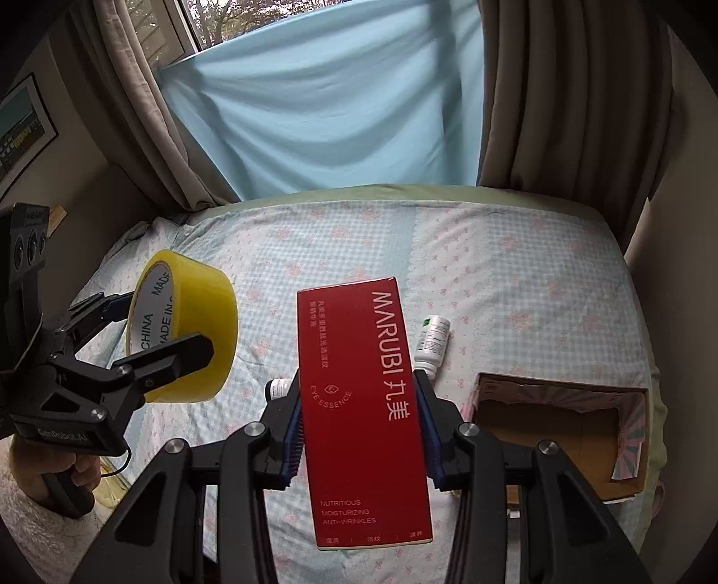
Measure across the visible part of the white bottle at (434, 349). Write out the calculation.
Actual size ≈ 4.9 cm
Opposite edges: (417, 344), (445, 352)
Apparent size = √((445 - 417)² + (352 - 344)²) = 29 px
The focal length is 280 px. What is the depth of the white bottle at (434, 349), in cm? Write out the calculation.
Distance from the camera = focal length × actual size / apparent size = 280 × 4.9 / 29 = 47.3 cm
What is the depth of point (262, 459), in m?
0.068
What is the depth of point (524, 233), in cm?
55.9
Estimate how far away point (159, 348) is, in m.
0.098
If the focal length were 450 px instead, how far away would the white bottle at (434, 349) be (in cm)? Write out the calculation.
Distance from the camera = focal length × actual size / apparent size = 450 × 4.9 / 29 = 76.0 cm
